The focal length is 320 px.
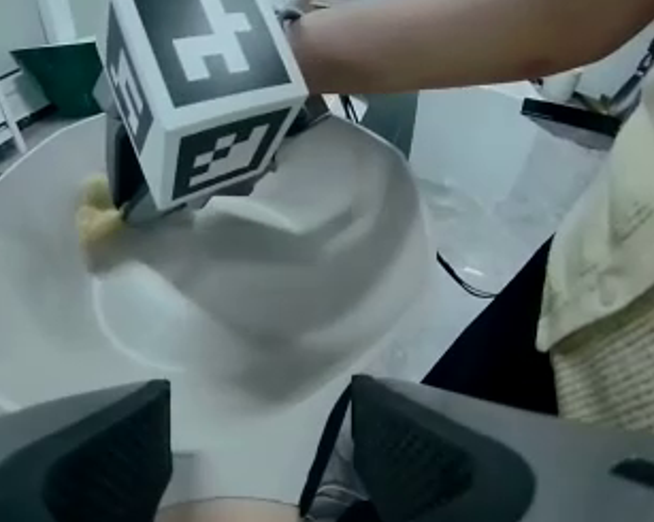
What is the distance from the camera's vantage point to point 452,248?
145.3 cm

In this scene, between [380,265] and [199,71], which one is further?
[380,265]

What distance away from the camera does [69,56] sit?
57.00 inches

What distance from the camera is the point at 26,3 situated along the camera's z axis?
1387 mm

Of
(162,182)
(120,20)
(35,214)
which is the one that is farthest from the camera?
(35,214)

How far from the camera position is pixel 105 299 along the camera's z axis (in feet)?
0.670

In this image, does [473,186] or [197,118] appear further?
[473,186]

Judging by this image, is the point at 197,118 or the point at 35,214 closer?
the point at 197,118

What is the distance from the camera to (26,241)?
0.171 metres

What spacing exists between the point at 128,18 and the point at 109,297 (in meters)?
0.196

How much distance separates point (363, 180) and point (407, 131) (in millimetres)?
318

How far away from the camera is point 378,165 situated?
0.233 metres

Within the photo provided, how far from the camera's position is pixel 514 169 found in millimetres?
1593

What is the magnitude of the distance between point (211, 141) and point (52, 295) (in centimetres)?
17.8

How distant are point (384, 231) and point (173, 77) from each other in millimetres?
161

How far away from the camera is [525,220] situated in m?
1.643

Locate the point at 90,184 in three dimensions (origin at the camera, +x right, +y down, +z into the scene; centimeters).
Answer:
(-20.0, -6.3, 22.1)

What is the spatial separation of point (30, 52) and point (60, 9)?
865 mm

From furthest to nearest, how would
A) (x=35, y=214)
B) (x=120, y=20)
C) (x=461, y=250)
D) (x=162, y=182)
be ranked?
(x=461, y=250) > (x=35, y=214) > (x=162, y=182) > (x=120, y=20)

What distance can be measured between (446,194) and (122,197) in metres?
1.710

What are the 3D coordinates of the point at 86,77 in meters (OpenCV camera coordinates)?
(-1.677, -1.307, 1.650)

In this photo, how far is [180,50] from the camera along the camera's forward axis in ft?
0.299

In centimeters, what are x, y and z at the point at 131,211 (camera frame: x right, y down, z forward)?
(-14.9, -3.6, 21.4)
